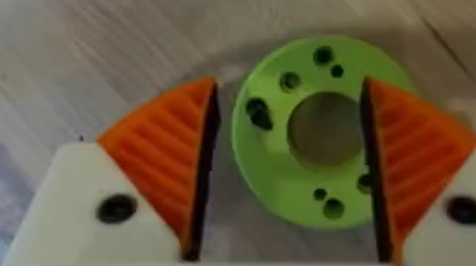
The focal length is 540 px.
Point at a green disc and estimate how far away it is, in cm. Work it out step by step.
Pixel: (312, 151)
Opposite edges: (284, 218), (343, 37)
Size in the image = √((343 − 284)² + (218 − 37)²) = 190 px
Real size ≈ 8.6 cm
Distance from the camera = focal length × real size ÷ size in the image = 540 × 8.6 ÷ 190 = 24.4 cm
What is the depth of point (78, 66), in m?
0.265
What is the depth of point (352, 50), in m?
0.240
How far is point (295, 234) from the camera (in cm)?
26.2
